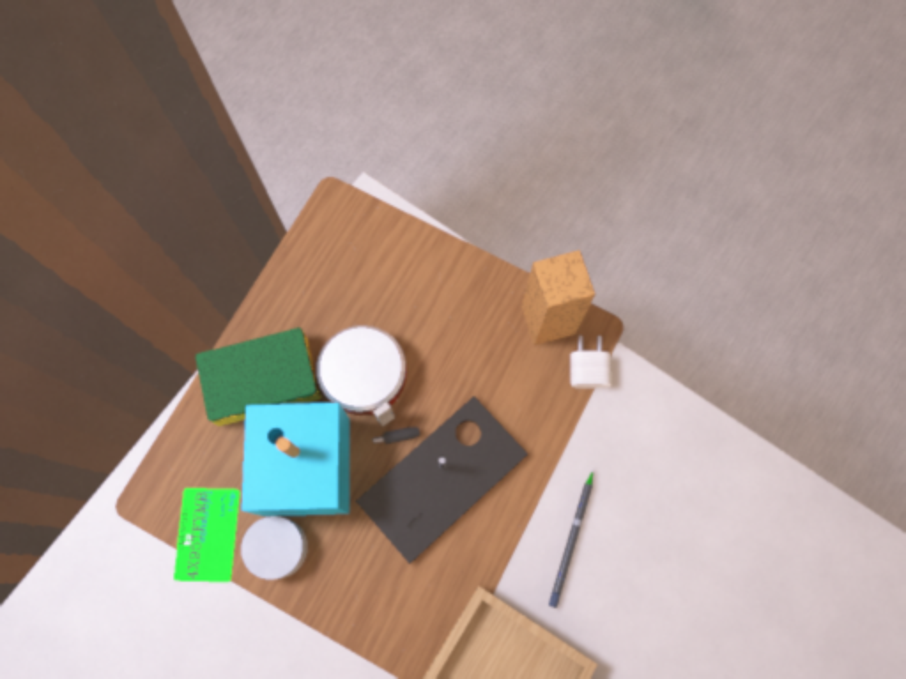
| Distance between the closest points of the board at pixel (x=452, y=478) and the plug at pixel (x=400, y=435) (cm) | 0.7 cm |
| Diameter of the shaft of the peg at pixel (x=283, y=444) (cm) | 1.1 cm |
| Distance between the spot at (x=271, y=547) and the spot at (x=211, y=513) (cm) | 7.7 cm |
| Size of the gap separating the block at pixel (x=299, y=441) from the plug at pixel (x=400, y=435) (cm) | 2.3 cm |
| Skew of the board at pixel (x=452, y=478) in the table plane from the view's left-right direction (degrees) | 42° |
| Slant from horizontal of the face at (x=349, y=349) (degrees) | 0° |
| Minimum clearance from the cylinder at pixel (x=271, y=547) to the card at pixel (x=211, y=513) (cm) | 1.4 cm |
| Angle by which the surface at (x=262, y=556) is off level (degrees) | 0° |
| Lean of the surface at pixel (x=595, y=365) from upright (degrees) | 89° |
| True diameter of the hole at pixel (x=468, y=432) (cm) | 2.5 cm |
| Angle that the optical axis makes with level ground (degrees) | 74° |
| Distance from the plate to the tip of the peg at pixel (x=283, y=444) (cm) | 4.5 cm |
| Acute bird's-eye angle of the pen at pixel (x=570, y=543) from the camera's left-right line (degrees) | 71° |
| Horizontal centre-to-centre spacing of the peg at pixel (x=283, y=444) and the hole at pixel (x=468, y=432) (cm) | 15.7 cm |
